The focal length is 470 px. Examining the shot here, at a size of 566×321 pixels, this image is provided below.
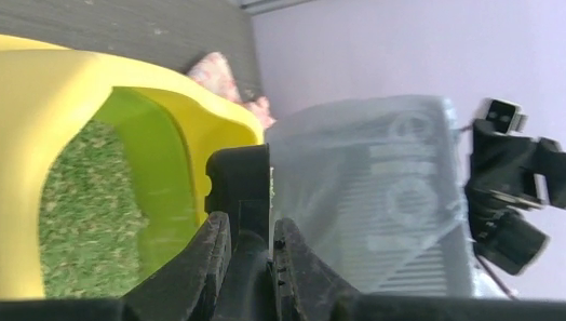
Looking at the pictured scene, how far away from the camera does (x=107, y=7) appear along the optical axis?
45.6cm

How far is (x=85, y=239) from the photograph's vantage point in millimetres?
348

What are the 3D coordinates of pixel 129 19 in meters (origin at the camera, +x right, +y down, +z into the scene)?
(-0.166, -0.151, 0.494)

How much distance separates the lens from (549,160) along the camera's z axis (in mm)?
543

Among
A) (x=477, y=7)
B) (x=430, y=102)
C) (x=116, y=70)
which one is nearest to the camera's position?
(x=116, y=70)

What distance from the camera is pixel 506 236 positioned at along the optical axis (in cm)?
60.3

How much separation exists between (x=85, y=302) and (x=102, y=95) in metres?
0.157

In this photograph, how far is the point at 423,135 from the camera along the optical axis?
407 millimetres

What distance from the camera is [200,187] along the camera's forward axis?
37.2 cm

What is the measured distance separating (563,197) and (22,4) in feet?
1.830

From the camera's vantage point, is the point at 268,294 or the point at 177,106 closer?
the point at 268,294

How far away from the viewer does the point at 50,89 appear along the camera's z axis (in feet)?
0.493

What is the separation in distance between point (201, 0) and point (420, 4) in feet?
1.374

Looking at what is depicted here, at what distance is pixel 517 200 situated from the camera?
1.811 feet

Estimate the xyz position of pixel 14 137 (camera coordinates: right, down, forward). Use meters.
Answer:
(-0.083, -0.007, 0.139)

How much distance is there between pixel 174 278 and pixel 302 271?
0.082ft

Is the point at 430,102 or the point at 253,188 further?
the point at 430,102

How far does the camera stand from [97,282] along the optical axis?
0.357 m

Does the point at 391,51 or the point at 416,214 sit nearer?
the point at 416,214

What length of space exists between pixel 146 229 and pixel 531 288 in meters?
0.771

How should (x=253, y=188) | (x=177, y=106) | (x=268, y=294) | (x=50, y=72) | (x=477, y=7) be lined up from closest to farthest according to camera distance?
(x=268, y=294) → (x=50, y=72) → (x=253, y=188) → (x=177, y=106) → (x=477, y=7)

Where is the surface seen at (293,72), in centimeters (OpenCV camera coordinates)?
(1.9, -17.5, 94.3)

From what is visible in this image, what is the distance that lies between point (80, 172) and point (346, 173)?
0.721 ft
